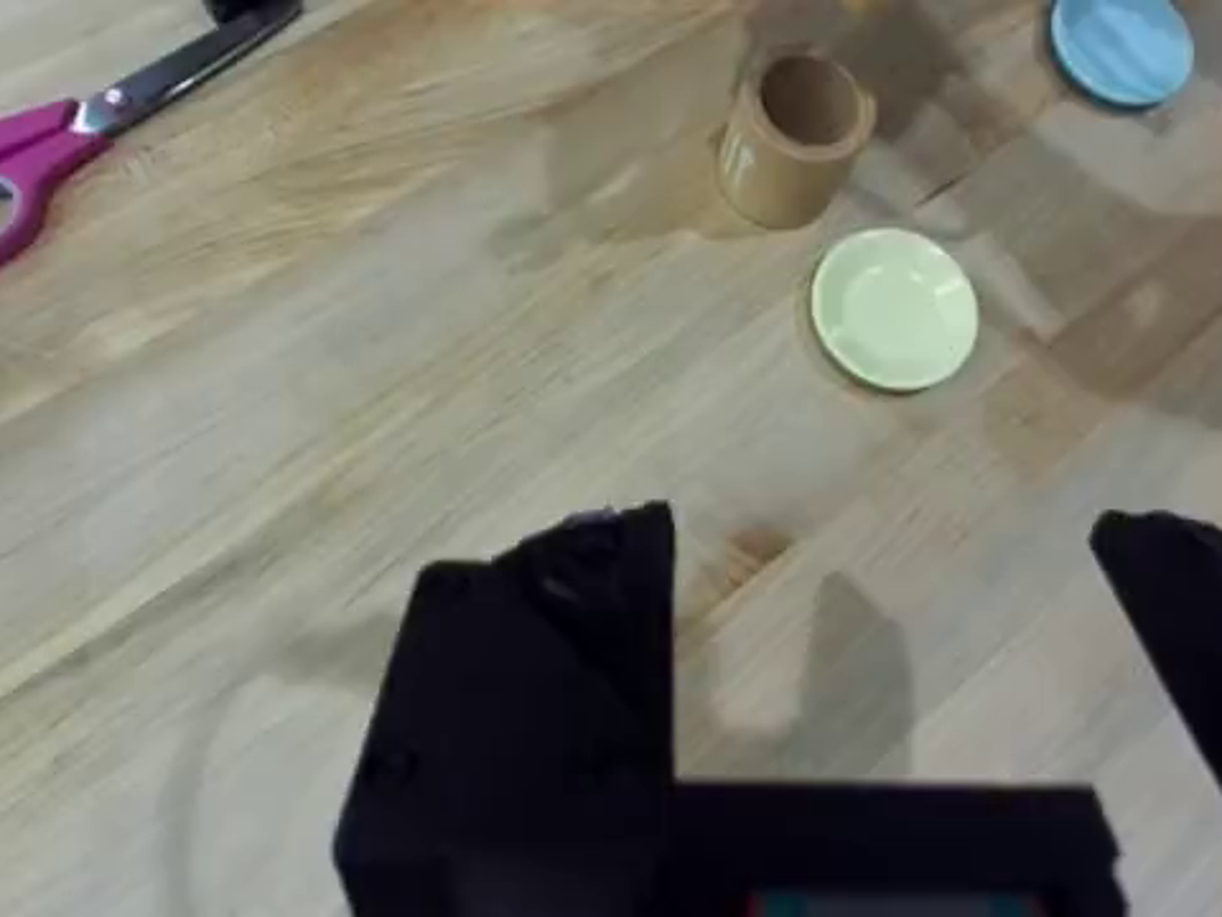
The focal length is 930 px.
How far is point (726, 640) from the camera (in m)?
0.386
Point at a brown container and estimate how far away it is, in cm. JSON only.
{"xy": [800, 126], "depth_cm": 41.8}
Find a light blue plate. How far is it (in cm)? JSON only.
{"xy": [1123, 42], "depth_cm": 49.1}
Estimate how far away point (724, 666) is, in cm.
38.3
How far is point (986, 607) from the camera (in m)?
0.408
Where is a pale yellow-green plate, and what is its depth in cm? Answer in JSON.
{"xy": [892, 291], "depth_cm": 43.4}
